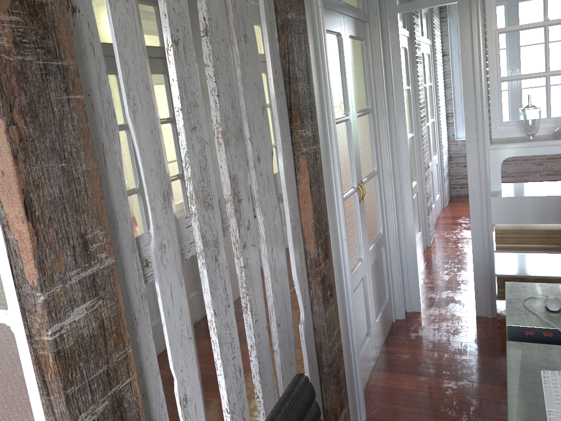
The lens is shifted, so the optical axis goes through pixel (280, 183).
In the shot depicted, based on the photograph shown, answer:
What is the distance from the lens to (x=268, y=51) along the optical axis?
180 cm

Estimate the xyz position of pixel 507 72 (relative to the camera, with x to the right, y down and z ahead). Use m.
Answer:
(1.57, -0.77, 3.36)

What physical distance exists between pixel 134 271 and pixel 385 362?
91.3 inches

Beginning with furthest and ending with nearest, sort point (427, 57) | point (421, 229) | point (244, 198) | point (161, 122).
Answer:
point (427, 57), point (421, 229), point (161, 122), point (244, 198)

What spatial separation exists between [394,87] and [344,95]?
31.0 inches

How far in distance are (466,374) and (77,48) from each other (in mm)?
2692

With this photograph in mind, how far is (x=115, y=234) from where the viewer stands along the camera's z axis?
3.45 ft

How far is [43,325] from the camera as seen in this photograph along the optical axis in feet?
2.79

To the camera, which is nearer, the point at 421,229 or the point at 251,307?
the point at 251,307

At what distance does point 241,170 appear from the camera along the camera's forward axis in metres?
1.57

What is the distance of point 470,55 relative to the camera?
3102mm

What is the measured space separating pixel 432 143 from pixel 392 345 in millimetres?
3304

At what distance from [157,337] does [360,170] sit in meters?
1.87

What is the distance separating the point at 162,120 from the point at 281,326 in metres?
2.24

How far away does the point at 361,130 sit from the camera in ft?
9.75

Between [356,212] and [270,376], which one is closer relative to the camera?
[270,376]

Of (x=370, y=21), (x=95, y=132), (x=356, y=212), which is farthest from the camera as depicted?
(x=370, y=21)

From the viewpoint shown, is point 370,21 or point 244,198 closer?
point 244,198

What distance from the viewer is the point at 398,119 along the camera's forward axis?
337 centimetres

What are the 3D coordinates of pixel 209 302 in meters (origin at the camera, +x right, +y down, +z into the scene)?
(-0.20, 0.34, 1.38)

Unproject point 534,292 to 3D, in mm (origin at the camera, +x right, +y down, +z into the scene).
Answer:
(1081, 463, 2061)

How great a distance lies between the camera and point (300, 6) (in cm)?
198

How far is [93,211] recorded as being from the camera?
0.95 meters
